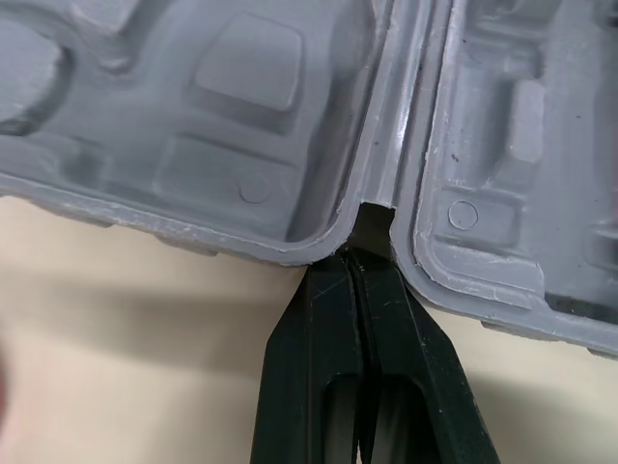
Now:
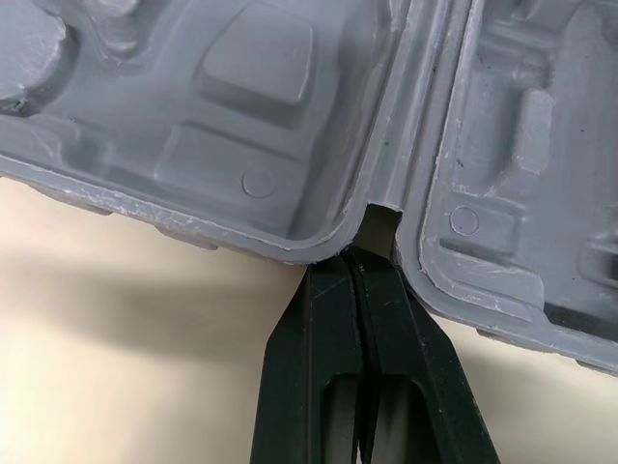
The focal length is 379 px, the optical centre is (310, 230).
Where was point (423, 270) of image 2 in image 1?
moved
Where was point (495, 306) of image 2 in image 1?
moved
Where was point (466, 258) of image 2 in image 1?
moved
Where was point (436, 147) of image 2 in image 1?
moved
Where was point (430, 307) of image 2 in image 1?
on the gripper
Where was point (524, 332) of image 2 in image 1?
moved
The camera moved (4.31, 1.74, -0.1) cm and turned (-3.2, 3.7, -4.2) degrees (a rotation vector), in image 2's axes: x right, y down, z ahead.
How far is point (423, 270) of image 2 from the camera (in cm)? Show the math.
Match in image 1: it moved, so can't triangulate
Depth: about 7.6 cm
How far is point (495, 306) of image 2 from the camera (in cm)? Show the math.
Match in image 1: it moved, so can't triangulate
Depth: about 7.6 cm
